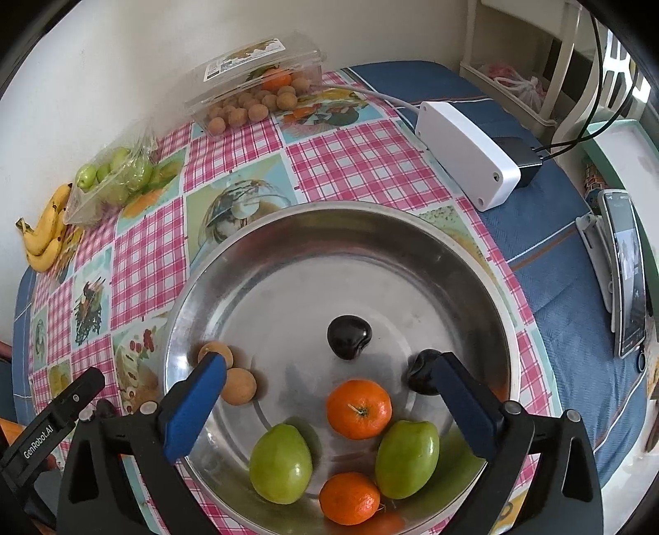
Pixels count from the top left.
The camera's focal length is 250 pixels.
To swap the places of the dark plum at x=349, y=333 and the white power adapter, which way in the image must the dark plum move, left or right? Return JSON. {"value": "right"}
Hit the white power adapter sideways toward the farthest side edge of the frame. Which way is that, left or right? Return JSON. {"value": "left"}
